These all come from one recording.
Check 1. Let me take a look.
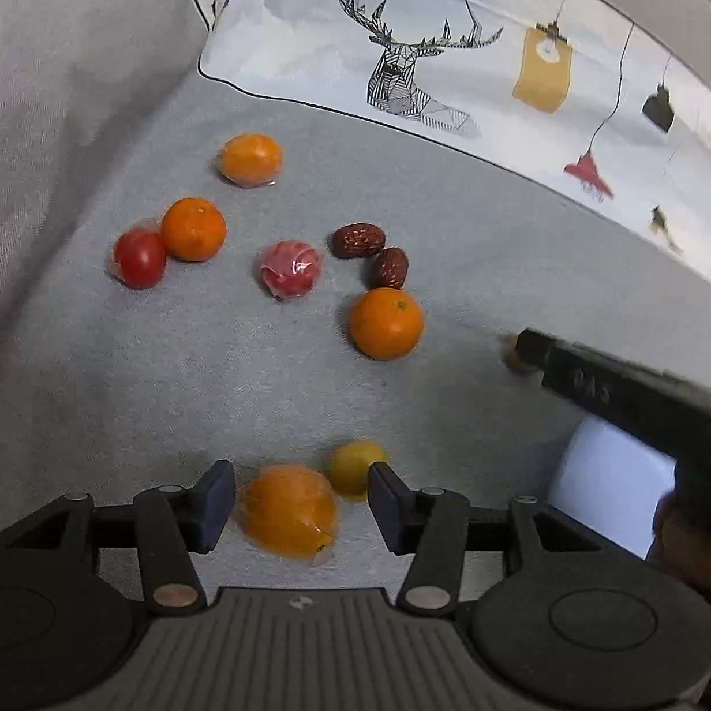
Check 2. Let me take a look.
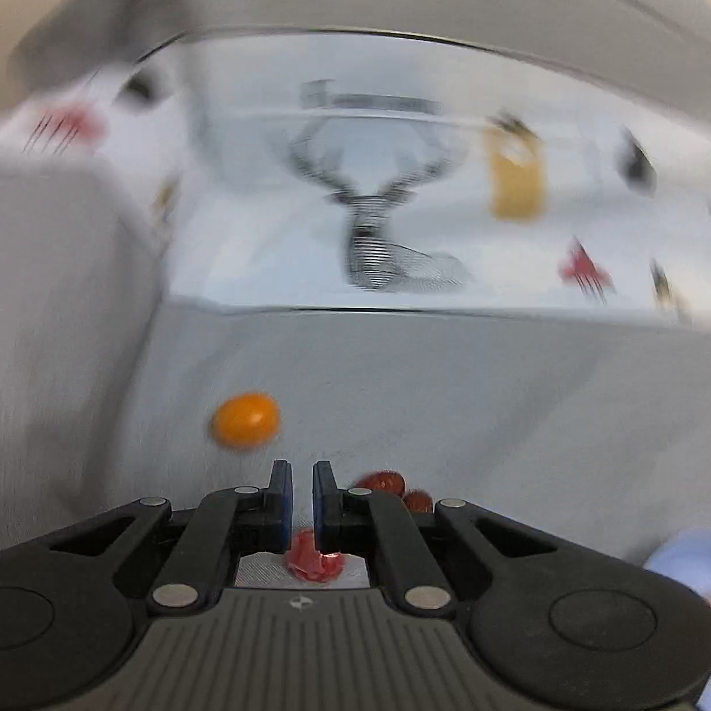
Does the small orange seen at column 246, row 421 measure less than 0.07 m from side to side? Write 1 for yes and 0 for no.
1
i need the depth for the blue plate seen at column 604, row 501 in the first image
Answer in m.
0.217
